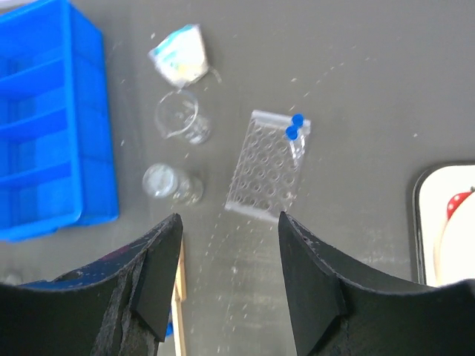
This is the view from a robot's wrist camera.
[request] If the blue cap at [297, 119] were turned to face away from the small flask at [164, 182], which way would it face in the image, right or left?
[reply] right
[request] Which of the small flask at [164, 182] or the blue cap at [297, 119] would a wiper moving upward from the image's bottom border reach sooner?
[reply] the small flask
[request] When shrinking the frame from the right edge only, which survives the crop longest, the blue cap at [297, 119] or the small flask at [164, 182]?
[reply] the small flask
[request] Treated as a south-up map, would the blue cap at [297, 119] lie to the north of the small flask at [164, 182]?
[reply] no
